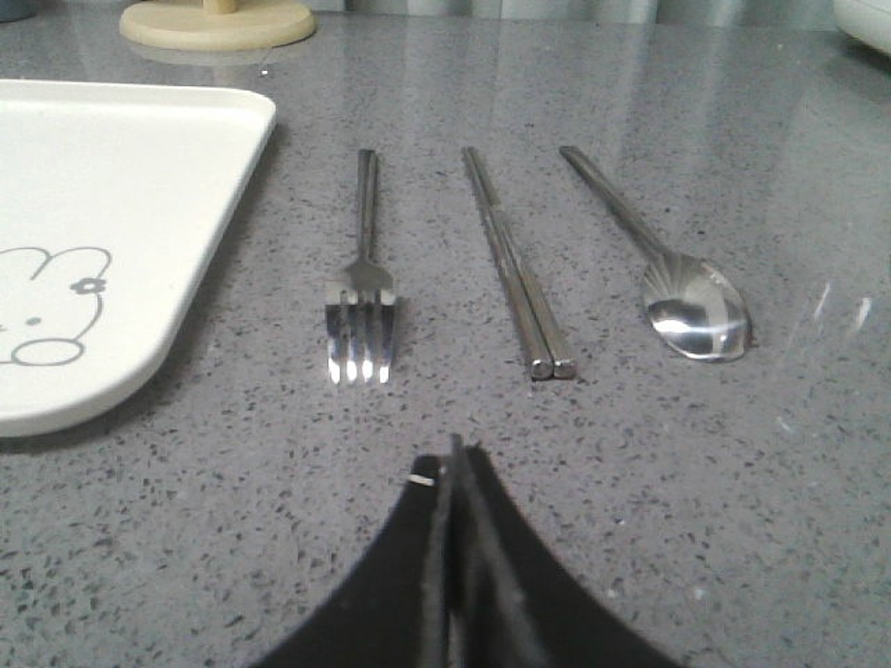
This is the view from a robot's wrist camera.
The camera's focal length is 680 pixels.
Q1. How far does the arm still need to advance before the fingertips are even with the spoon? [centimetres] A rough figure will do. Just the number.
A1. 13

Q2. how far ahead of the gripper tips is the tray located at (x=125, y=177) along its axis
[centimetres] A rough figure will do. Just the number.
A2. 22

Q3. Looking down from my wrist, is the fork located at (x=359, y=295) off to my left? (Y/N)
A3. Y

Q4. Does the tray appear on the right-hand side relative to the gripper? (Y/N)
A4. N

Q5. camera view, up or down, to get the fingers pointed at the tray
A5. up

